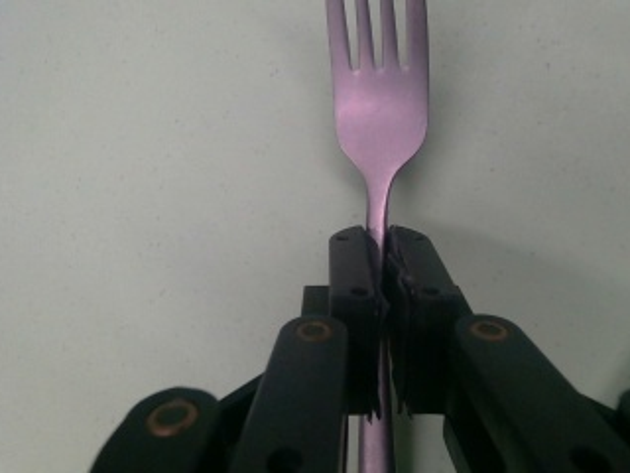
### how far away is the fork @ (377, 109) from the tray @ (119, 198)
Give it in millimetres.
96

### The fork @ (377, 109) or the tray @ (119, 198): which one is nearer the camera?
fork

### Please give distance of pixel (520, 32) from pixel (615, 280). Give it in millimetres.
70

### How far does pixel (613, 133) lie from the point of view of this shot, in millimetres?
104

